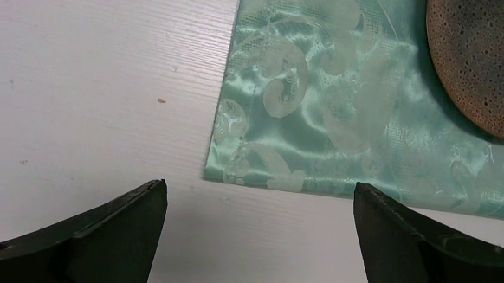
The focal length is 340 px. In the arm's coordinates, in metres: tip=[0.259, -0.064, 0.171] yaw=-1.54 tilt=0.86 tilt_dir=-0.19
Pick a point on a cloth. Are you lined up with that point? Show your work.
Cloth: pixel (333, 102)
Going straight down, the gripper lands at: (224, 162)
Offset right in the image ≈ 0.101 m
Offset up in the image ≈ 0.053 m
Image right, in the arm's axes = (cos(yaw), sin(yaw)) = (cos(-1.54), sin(-1.54)) = (0.031, -1.000)
Image up, in the arm's axes = (-sin(yaw), cos(yaw)) = (1.000, 0.031)
Move = offset right × image right + offset up × image up = 0.101 × (0.031, -1.000) + 0.053 × (1.000, 0.031) = (0.056, -0.099) m
Target = tip + move = (0.259, -0.064) + (0.056, -0.099) = (0.315, -0.163) m
Distance to move = √(0.056² + (-0.099)²) = 0.114 m
Lined up (within 0.02 m)? 0.114 ≥ 0.02, so no
